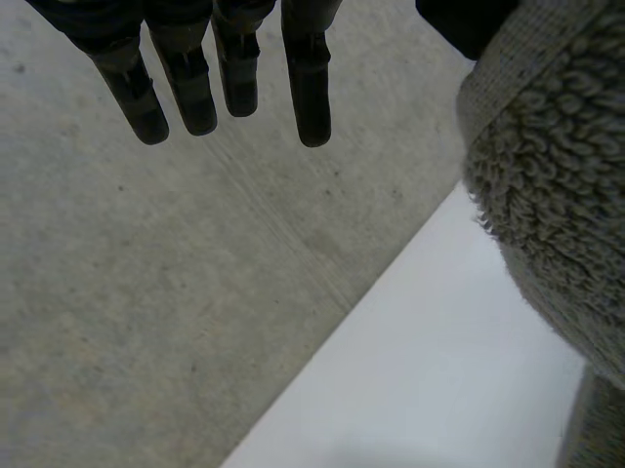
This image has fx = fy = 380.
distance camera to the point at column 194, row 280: 47 centimetres
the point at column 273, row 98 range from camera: 59 centimetres
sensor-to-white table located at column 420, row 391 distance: 31 centimetres
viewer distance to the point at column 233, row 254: 50 centimetres
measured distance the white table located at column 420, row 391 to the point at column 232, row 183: 35 centimetres
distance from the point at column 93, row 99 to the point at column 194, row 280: 25 centimetres
